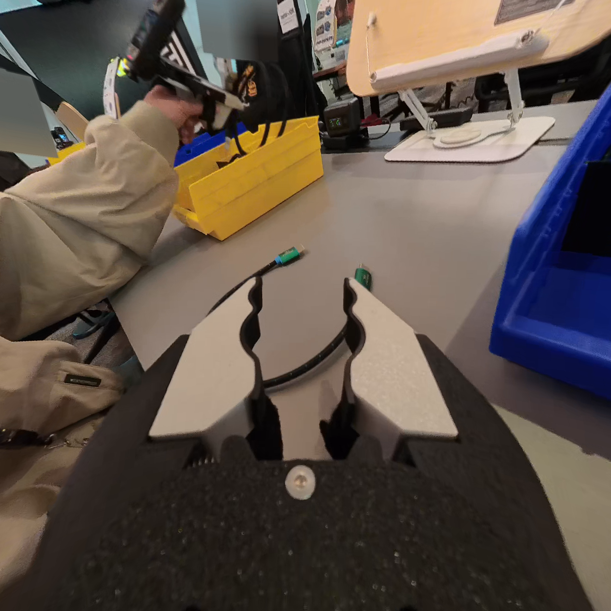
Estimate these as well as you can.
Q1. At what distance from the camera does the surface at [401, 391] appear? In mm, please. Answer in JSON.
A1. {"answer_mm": 72}

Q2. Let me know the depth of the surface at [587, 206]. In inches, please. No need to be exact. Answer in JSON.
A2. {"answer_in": 8}

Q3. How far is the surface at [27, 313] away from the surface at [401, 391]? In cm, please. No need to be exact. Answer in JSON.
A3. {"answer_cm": 52}

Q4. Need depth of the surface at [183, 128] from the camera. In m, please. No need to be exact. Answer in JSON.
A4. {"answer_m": 0.45}

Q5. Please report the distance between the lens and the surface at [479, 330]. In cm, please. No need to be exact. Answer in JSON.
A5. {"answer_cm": 20}

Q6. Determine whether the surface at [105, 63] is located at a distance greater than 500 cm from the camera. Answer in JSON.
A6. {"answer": false}

